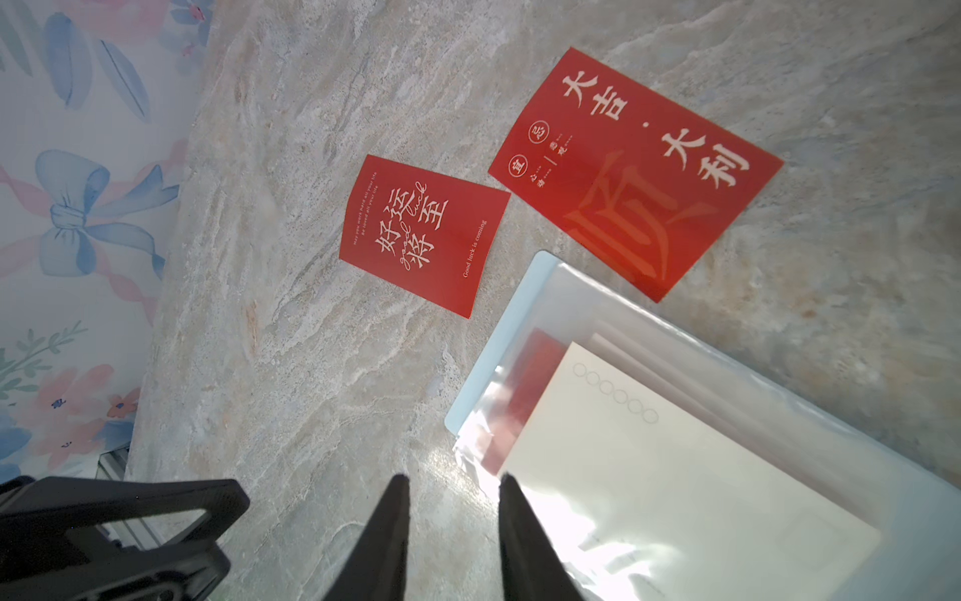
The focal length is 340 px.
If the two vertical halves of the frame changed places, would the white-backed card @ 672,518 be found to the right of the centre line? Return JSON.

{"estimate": "no"}

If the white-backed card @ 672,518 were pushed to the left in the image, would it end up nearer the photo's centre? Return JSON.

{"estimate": "yes"}

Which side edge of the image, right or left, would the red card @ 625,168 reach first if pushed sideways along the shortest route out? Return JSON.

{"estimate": "right"}

